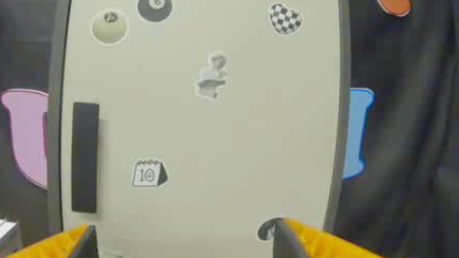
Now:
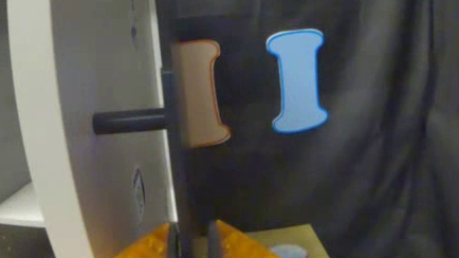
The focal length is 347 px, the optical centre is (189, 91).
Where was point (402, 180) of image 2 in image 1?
[407, 227]
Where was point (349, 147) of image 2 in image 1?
[377, 196]
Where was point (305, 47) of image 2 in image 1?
[360, 103]
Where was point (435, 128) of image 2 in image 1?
[441, 185]
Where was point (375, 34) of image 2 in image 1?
[411, 98]
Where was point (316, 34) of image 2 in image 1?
[369, 93]
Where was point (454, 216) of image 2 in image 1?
[451, 257]
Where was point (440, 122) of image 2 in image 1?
[447, 180]
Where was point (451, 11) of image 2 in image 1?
out of view
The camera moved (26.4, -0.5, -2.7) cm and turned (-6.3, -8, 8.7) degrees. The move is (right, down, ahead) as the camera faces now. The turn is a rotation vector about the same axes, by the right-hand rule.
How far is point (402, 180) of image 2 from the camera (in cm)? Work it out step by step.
Match in image 1: (407, 227)
Lens distortion: too large to triangulate
Estimated depth ≈ 82.8 cm
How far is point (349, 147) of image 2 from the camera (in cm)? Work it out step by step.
Match in image 1: (377, 196)
Lens distortion: too large to triangulate
Estimated depth ≈ 81.3 cm
